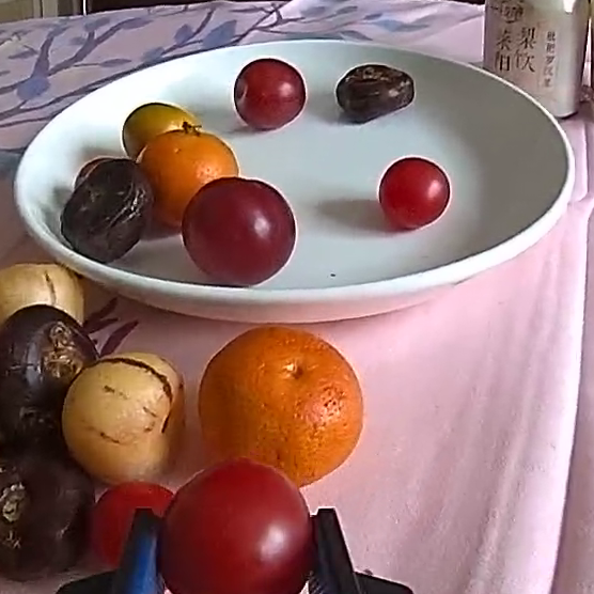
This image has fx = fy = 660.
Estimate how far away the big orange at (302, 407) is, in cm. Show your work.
Actual size ≈ 4.6 cm
Edges: (202, 377), (361, 426)
Size in pixels = √((361 − 202)² + (426 − 377)²) = 166 px
Distance = focal length × actual size / size in pixels = 660 × 4.6 / 166 = 18.3 cm
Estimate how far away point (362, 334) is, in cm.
23.4
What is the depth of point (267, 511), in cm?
11.0
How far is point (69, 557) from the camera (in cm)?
17.2
